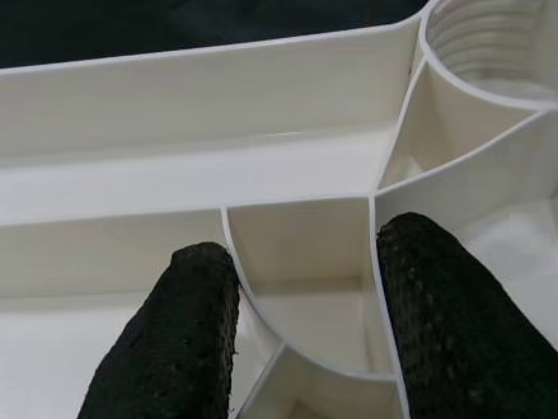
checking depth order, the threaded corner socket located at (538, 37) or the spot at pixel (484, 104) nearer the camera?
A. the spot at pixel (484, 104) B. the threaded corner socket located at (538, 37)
A
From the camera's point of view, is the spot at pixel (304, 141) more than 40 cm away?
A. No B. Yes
A
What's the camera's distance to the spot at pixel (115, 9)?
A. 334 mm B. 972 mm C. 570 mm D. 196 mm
D
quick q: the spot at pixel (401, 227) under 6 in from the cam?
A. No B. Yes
B
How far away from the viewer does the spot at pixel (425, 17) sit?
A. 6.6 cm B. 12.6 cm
B
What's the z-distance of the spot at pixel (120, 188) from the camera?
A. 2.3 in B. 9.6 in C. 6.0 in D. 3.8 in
C
